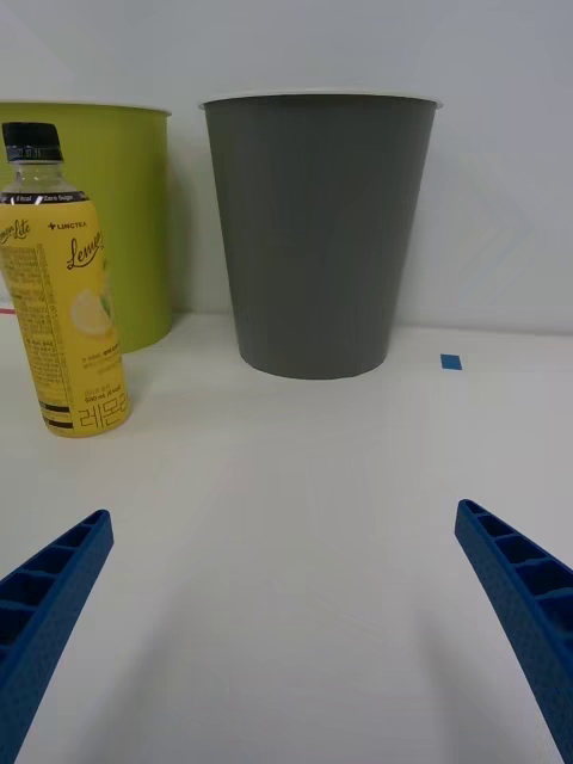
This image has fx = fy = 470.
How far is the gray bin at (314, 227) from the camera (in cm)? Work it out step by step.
True size ≈ 23.2 cm
Edges: (321, 93), (321, 379)
Size in the image = 379 - 93 = 286 px
Depth = focal length * true size / size in the image = 470 * 23.2 / 286 = 38.1 cm
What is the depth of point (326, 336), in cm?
42.5
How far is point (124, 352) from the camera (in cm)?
50.2
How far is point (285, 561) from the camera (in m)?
0.25
